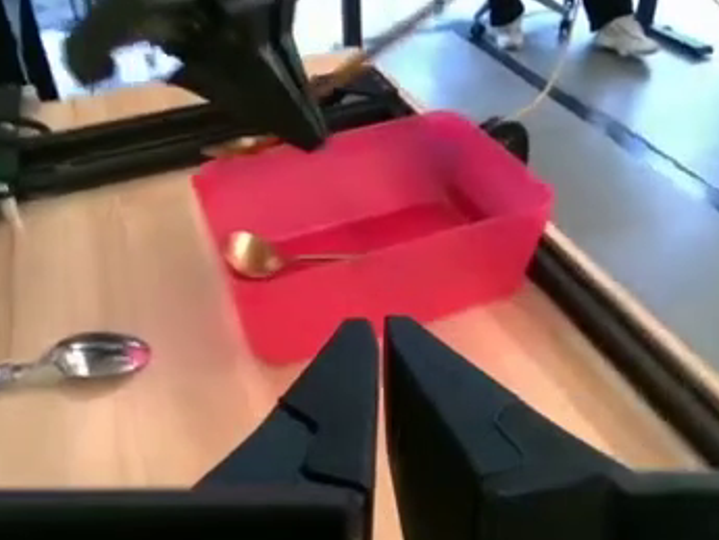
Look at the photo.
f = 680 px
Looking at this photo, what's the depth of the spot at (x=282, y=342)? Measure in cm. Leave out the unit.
35.9

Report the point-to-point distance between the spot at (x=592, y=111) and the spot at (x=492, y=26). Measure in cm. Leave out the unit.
75.4

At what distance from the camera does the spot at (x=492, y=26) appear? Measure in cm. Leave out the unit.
293.4

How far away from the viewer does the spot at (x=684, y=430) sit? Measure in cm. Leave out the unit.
33.1

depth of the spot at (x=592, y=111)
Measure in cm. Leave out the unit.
242.9

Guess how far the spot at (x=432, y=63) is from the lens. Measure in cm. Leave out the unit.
279.8

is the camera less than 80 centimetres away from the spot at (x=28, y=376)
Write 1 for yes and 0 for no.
1

